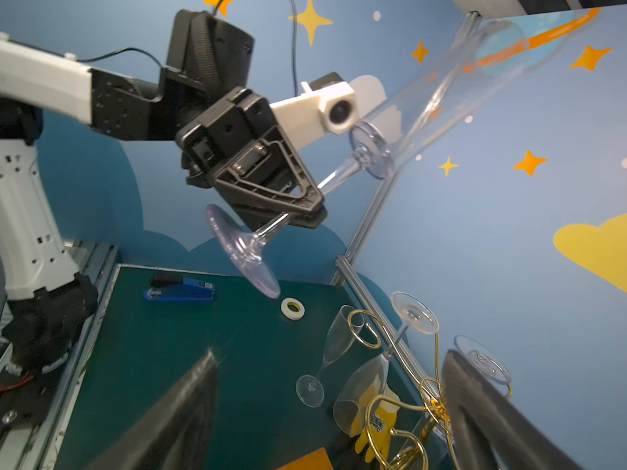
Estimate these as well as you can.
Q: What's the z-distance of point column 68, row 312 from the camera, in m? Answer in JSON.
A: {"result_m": 0.405}
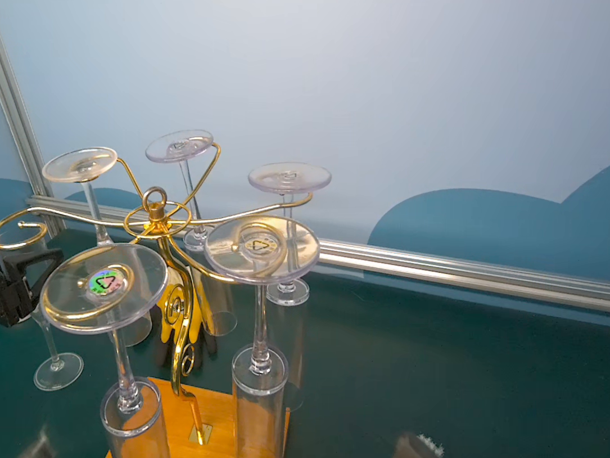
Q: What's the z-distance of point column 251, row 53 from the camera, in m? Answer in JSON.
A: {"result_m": 0.608}
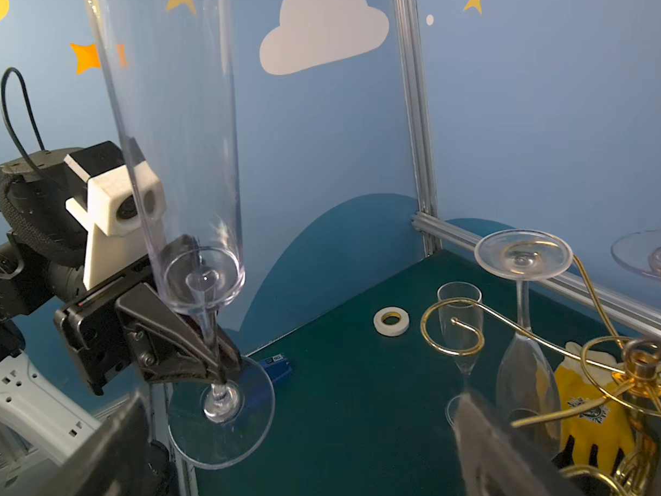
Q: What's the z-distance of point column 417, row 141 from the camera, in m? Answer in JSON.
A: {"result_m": 0.914}
